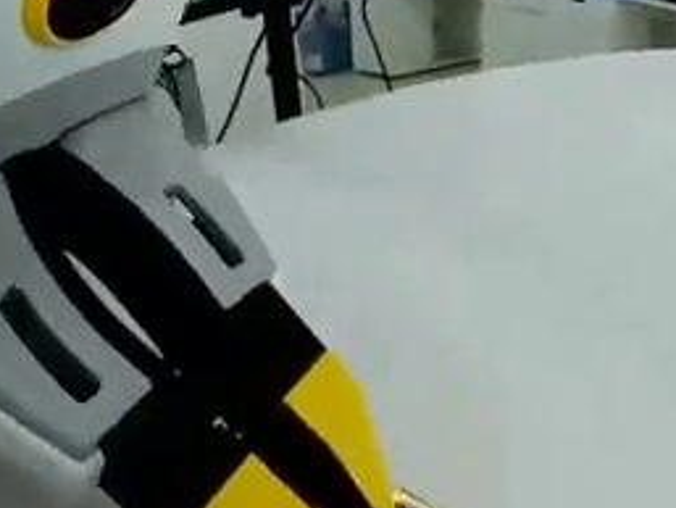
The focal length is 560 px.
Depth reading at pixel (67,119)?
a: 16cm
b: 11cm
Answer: b
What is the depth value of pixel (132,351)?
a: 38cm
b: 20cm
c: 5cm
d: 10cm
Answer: d
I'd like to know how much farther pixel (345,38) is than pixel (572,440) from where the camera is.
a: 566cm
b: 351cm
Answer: b
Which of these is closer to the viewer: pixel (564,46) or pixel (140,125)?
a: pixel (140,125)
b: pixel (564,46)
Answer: a
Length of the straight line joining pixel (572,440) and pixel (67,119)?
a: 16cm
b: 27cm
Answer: a
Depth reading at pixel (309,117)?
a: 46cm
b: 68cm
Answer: a
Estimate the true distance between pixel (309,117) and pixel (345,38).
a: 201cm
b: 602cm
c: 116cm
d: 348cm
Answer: d
